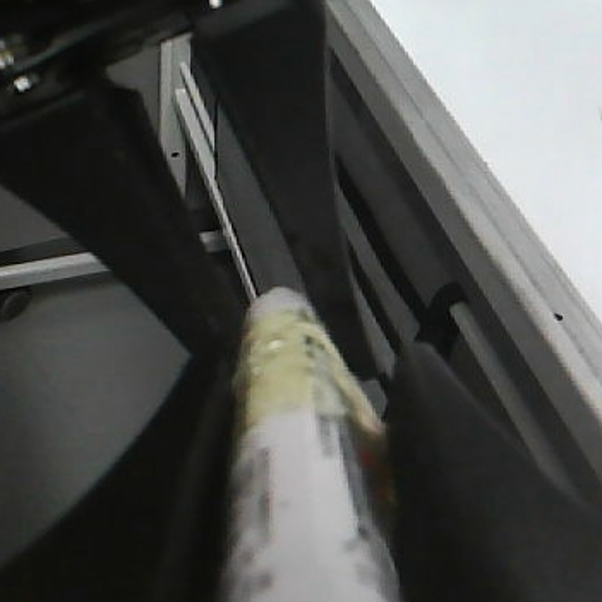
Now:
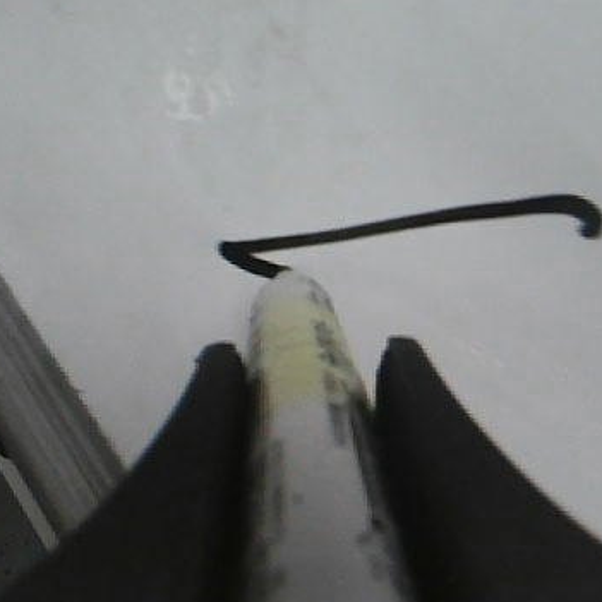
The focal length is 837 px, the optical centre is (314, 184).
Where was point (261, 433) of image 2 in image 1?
on the gripper
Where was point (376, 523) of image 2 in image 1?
on the gripper
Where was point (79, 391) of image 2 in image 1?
out of view
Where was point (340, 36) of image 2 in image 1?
out of view
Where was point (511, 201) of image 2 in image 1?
out of view
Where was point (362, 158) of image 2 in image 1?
out of view
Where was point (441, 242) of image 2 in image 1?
out of view
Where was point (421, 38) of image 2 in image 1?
out of view
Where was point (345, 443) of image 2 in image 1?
on the gripper
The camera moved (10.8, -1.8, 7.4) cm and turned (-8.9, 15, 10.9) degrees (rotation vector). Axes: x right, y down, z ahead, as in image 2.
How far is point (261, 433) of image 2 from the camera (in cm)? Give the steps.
Match in image 1: it moves with the camera, so can't triangulate
Depth by eye ≈ 8.8 cm
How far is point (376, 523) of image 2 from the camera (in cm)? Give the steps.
Match in image 1: it moves with the camera, so can't triangulate
Depth by eye ≈ 7.2 cm
